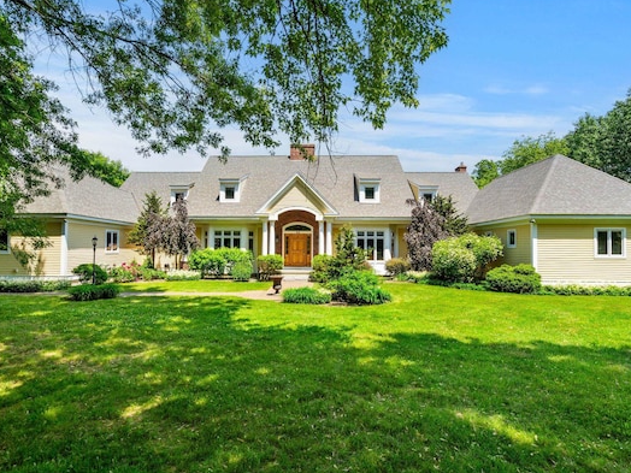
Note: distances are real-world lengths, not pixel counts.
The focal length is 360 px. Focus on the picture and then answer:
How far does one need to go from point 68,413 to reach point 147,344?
114 inches

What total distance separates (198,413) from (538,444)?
3739mm

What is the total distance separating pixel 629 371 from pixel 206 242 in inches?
801

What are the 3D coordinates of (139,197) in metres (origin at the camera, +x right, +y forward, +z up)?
(-12.60, 25.32, 2.76)

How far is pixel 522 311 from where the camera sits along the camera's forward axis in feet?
37.1

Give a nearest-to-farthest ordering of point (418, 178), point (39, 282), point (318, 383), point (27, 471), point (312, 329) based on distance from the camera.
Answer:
point (27, 471) → point (318, 383) → point (312, 329) → point (39, 282) → point (418, 178)

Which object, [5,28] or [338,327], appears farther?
[338,327]

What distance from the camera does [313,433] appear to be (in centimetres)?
391

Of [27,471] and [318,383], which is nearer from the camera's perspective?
[27,471]

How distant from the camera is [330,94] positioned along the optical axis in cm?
571

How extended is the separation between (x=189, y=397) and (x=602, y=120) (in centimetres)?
4396

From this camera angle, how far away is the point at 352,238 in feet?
58.8

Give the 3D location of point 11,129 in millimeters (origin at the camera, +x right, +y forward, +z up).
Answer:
(-5905, 6803, 2082)

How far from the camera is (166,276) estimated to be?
20.2m

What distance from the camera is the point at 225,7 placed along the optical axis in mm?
5323

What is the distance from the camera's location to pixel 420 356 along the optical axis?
6.58m

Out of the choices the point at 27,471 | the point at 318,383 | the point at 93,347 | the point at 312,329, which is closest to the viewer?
the point at 27,471

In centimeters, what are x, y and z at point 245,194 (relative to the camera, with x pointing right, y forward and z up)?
(-466, 2355, 278)

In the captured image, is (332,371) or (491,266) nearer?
(332,371)

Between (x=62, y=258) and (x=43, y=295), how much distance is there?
12.1 ft

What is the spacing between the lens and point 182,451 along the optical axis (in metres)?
3.53

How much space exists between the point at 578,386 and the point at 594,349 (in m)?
2.64

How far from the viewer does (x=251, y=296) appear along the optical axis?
45.7 ft
